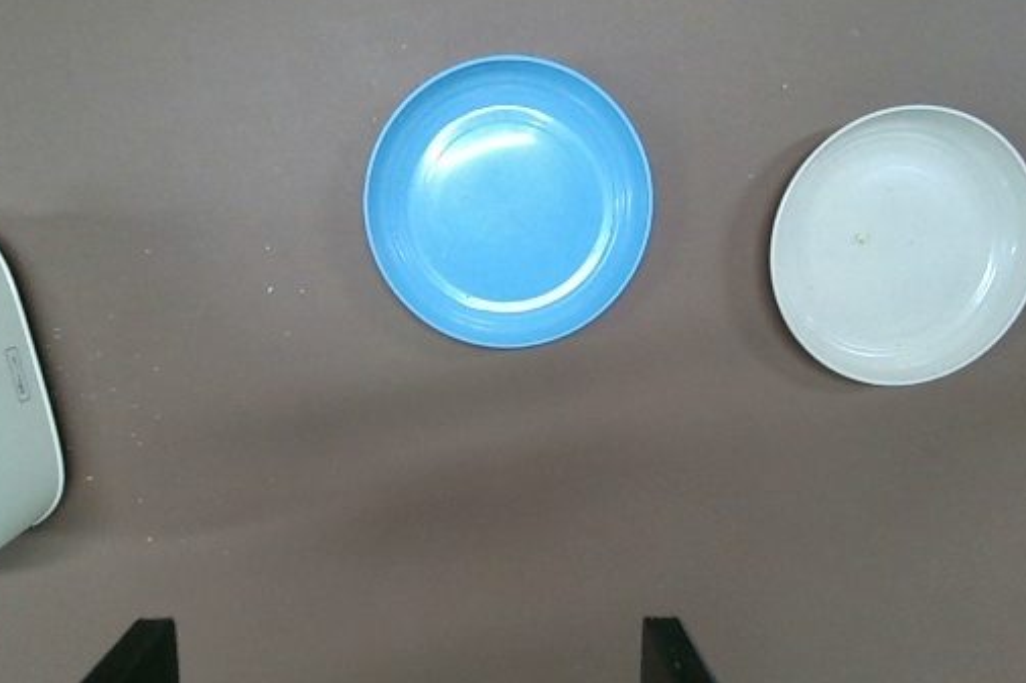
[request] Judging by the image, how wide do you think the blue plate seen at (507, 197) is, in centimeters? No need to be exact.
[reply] The blue plate seen at (507, 197) is approximately 20 cm in width.
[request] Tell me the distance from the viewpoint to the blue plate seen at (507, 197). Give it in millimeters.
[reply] The blue plate seen at (507, 197) lies at roughly 553 mm from the camera.
